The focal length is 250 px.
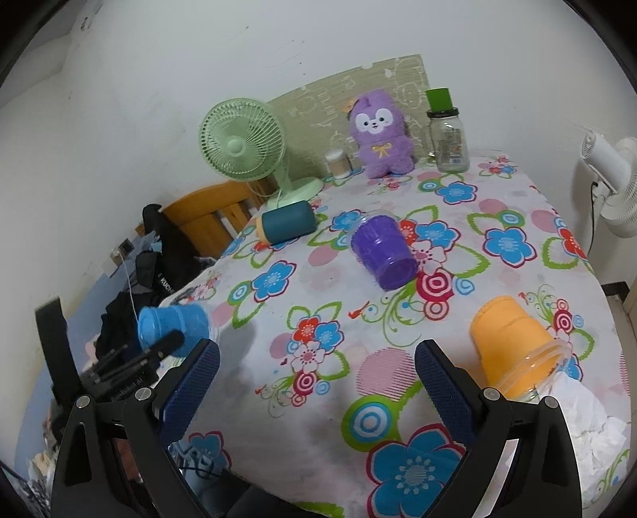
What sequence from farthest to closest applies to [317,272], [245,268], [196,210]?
1. [196,210]
2. [245,268]
3. [317,272]

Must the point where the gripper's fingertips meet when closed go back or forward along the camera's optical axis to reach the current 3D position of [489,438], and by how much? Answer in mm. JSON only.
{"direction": "back", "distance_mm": 85}

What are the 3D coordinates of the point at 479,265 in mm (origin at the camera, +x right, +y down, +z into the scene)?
(201, -9, 255)

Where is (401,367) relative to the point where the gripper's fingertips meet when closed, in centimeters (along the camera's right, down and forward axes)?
(8.0, 5.4, 8.4)

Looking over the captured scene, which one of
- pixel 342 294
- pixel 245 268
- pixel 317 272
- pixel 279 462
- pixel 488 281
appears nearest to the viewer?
pixel 279 462

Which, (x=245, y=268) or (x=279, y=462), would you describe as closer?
(x=279, y=462)

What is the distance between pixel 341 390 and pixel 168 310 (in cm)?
19.8

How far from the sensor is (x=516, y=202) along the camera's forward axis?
30.0 centimetres

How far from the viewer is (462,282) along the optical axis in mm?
250

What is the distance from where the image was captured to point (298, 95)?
1.772 ft

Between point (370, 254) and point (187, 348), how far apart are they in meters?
0.231

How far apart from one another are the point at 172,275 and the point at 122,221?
664mm

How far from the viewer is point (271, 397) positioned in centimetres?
24.2

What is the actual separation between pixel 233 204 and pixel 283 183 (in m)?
0.300

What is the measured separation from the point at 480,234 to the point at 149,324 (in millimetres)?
425

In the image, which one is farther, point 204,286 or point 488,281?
point 204,286

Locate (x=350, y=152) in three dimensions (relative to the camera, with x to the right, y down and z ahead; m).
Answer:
(0.096, -0.339, 0.626)

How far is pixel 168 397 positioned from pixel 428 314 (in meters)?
0.247

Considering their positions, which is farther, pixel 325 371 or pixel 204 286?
pixel 204 286

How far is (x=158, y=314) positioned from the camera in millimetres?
211

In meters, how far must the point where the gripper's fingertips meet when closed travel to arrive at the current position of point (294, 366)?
0.154

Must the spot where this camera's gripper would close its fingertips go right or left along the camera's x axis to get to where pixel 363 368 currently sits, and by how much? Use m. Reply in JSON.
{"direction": "right", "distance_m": 0.046}

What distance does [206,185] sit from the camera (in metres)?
0.844

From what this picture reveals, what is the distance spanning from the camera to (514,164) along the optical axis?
381 millimetres

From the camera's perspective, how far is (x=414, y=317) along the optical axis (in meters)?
0.248

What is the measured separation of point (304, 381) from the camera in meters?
0.244

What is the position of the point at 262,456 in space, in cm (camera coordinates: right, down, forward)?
(-5.4, 18.2, 18.9)
